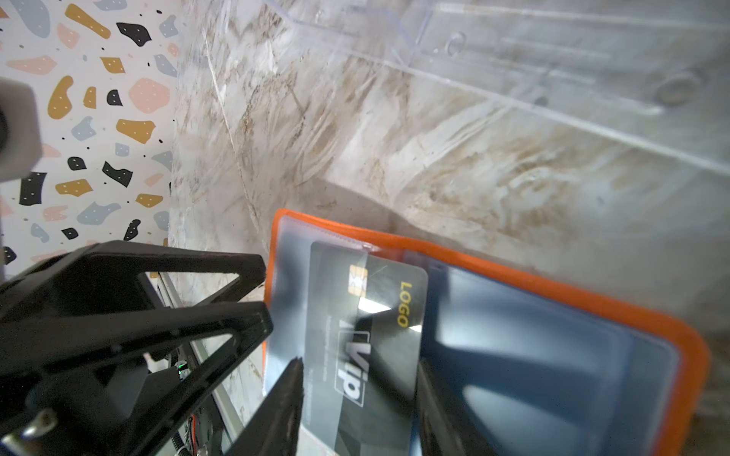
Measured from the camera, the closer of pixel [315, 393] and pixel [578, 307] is pixel [578, 307].
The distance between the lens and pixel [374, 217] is 12.2 centimeters.
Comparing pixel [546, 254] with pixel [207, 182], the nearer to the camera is pixel [546, 254].
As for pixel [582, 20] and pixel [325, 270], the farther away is pixel [325, 270].
